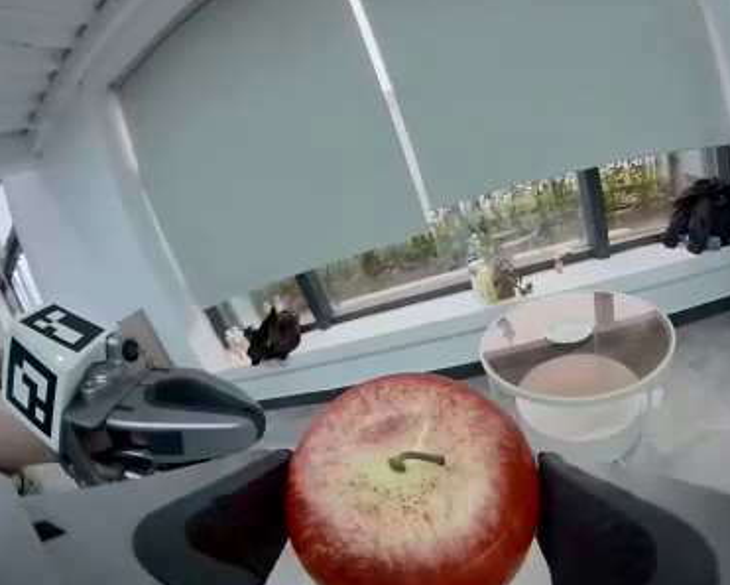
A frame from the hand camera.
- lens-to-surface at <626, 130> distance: 1.08 m
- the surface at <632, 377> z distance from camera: 0.60 m
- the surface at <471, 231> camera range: 1.70 m
